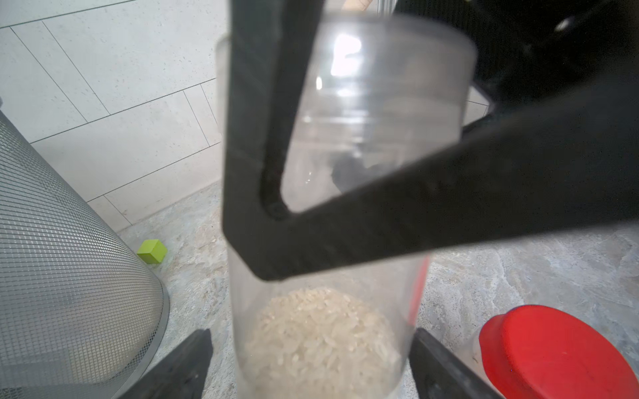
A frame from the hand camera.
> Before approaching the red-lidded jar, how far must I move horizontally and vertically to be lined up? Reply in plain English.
Just 6.2 inches to the right and 2.2 inches down.
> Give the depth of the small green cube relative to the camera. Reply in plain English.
Roughly 15.5 inches.
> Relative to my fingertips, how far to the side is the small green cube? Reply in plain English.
11.0 inches to the left, roughly.
